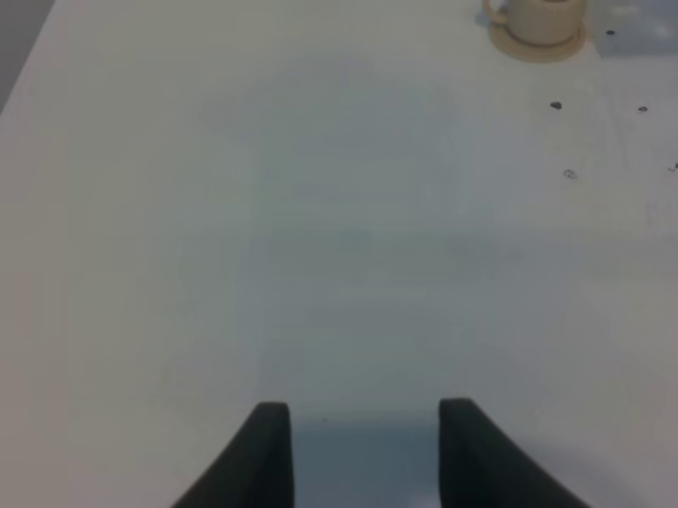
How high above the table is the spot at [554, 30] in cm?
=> 2.0 centimetres.
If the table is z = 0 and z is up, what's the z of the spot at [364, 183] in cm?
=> 0.0 centimetres.
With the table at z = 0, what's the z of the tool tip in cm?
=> 21.6 centimetres.
